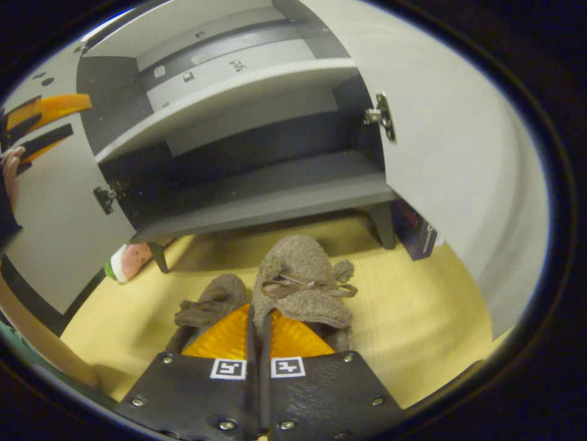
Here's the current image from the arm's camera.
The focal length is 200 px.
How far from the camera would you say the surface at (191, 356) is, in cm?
5.7 cm

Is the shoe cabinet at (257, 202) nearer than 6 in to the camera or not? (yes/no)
no

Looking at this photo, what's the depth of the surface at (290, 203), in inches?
10.9 in

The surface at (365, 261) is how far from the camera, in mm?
299 mm

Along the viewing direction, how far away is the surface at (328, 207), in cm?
25.8 cm

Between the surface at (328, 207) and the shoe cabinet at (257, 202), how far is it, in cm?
11.5 cm

